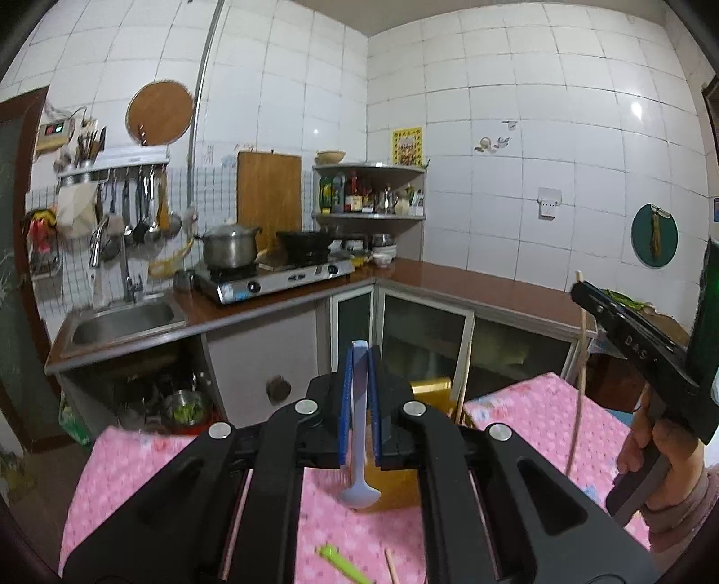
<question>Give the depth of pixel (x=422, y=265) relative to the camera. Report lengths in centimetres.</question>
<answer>176.5 centimetres or so.</answer>
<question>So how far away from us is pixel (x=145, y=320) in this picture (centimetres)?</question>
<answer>It's 79.1 centimetres away.</answer>
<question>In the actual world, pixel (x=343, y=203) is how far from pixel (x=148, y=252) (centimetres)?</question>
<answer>119.8 centimetres or so.</answer>
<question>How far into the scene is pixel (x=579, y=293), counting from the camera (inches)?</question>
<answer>About 7.1 inches.</answer>
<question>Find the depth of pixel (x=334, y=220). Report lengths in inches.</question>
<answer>Close to 72.6 inches.</answer>
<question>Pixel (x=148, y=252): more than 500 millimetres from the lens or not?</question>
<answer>yes</answer>
